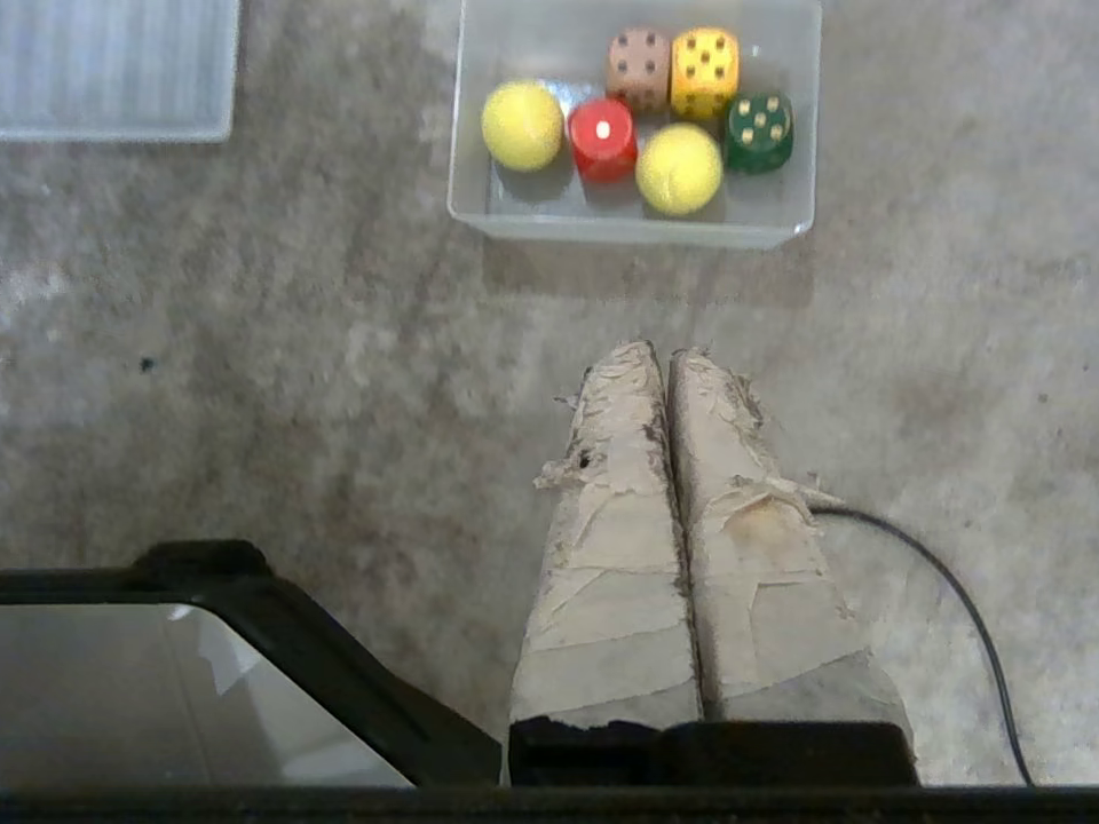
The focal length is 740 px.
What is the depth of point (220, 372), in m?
0.623
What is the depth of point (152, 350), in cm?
62.8
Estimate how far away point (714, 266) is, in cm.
60.3
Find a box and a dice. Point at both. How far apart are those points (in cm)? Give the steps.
Box: at (634, 230), depth ≈ 55.6 cm
Dice: at (703, 71), depth ≈ 55.8 cm
Difference across the image ≈ 13.4 cm
Depth difference = 55.8 - 55.6 = 0.2 cm
Straight-line distance = √(difference across the image² + depth difference²) = √(13.4² + 0.2²) = 13.4 cm
